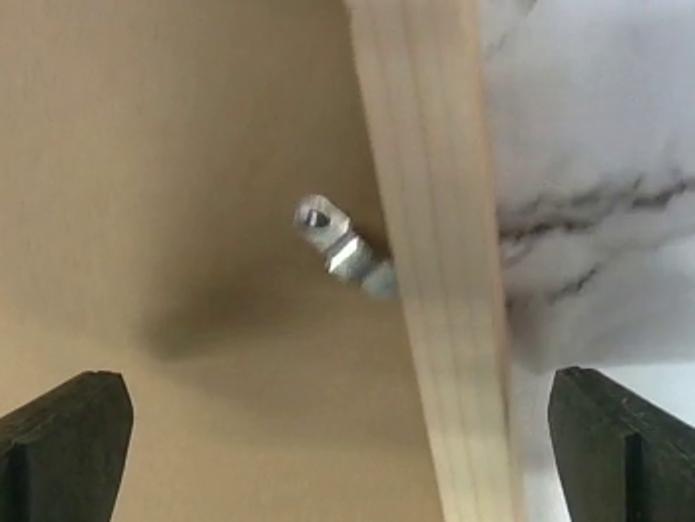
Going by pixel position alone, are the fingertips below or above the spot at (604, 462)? Above.
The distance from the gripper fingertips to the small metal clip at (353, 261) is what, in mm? About 25 mm.
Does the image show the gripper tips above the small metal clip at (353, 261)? No.
